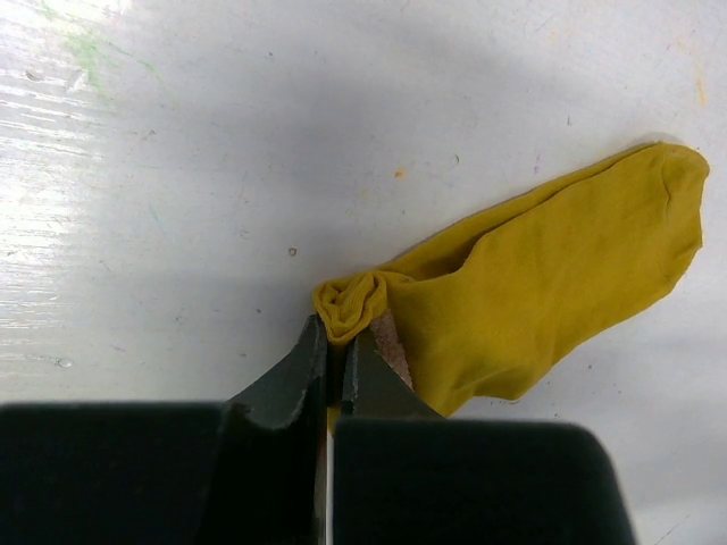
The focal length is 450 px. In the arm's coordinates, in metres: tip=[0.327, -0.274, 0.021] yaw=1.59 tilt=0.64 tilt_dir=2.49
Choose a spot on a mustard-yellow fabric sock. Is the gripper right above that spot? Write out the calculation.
Mustard-yellow fabric sock: at (506, 290)
Going straight down, the gripper lands at: (332, 313)
Offset right in the image ≈ 0.067 m
Offset up in the image ≈ 0.003 m
Image right, in the arm's axes = (cos(yaw), sin(yaw)) = (cos(1.59), sin(1.59)) = (-0.019, 1.000)
Image up, in the arm's axes = (-sin(yaw), cos(yaw)) = (-1.000, -0.019)
Move = offset right · image right + offset up · image up = 0.067 · (-0.019, 1.000) + 0.003 · (-1.000, -0.019) = (-0.004, 0.067) m
New position = tip + move = (0.327, -0.274) + (-0.004, 0.067) = (0.323, -0.207) m
Distance to move = √((-0.004)² + 0.067²) = 0.067 m
Lined up (within 0.02 m)? 0.067 ≥ 0.02, so no
